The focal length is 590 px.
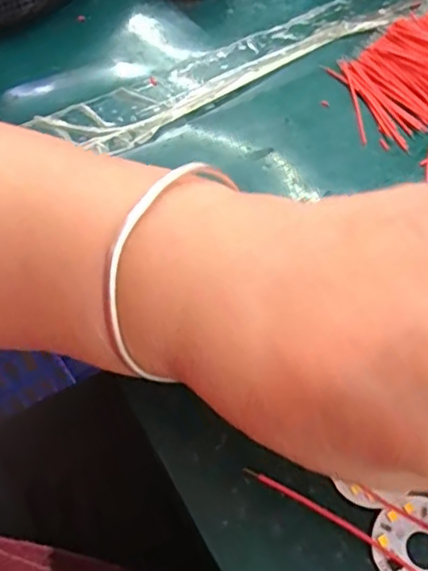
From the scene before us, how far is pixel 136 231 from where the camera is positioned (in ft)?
0.56

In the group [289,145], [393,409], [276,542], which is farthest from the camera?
[289,145]

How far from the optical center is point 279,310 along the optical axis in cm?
15.4

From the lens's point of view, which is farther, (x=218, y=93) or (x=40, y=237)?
(x=218, y=93)

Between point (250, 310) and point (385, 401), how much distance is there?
42 mm

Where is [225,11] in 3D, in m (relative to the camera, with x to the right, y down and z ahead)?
(0.008, -0.174, 0.356)

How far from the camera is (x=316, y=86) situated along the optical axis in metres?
0.31

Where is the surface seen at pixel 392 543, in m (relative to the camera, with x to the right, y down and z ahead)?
(0.057, 0.081, 0.200)

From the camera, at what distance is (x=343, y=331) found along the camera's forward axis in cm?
14.3

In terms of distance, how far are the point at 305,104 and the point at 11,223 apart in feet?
0.61

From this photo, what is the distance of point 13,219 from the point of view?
184 millimetres

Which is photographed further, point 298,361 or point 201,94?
point 201,94

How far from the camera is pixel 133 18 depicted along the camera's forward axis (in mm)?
362

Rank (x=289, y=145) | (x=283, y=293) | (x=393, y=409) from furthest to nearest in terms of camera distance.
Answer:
(x=289, y=145), (x=283, y=293), (x=393, y=409)

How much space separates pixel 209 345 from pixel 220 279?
18mm

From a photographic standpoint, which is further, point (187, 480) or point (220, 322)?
point (187, 480)

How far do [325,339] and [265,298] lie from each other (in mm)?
20

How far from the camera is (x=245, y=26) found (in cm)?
34.7

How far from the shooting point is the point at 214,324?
0.16 m

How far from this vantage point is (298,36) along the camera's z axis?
1.117ft

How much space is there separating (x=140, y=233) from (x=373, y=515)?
0.12 m

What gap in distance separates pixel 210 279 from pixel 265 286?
0.051 feet

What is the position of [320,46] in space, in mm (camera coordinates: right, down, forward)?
(63, -141, 331)
